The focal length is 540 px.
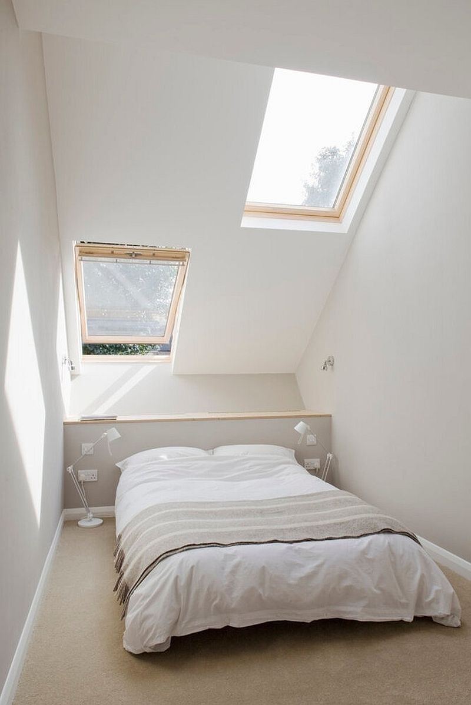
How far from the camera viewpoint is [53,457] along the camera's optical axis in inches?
127

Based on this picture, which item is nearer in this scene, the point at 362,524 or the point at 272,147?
the point at 362,524

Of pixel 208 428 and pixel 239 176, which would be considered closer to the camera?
pixel 239 176

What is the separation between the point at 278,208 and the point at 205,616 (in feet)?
9.01

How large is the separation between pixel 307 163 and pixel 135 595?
9.43 feet

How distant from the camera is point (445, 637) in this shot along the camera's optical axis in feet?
7.07

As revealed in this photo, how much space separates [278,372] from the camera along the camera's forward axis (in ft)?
16.7

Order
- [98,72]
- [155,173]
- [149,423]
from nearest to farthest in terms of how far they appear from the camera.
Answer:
1. [98,72]
2. [155,173]
3. [149,423]

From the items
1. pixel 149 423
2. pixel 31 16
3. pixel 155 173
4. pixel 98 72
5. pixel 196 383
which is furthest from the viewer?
pixel 196 383

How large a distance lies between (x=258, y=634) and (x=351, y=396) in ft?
6.92

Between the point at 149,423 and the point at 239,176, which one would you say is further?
the point at 149,423

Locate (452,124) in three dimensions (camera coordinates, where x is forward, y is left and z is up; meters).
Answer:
(2.83, -1.14, 1.20)

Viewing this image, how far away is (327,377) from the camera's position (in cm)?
445

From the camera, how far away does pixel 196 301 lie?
14.0 ft

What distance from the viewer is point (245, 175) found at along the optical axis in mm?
3408

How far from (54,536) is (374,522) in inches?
74.2

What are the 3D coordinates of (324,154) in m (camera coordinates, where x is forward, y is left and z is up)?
(3.64, -0.60, 1.34)

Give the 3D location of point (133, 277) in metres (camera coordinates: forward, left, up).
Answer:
(4.32, 0.82, 0.61)

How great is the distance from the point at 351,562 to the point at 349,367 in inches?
76.7

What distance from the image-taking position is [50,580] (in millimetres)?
2766

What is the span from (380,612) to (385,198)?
2.48 metres

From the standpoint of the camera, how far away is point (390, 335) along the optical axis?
11.3ft

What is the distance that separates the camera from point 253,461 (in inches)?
146
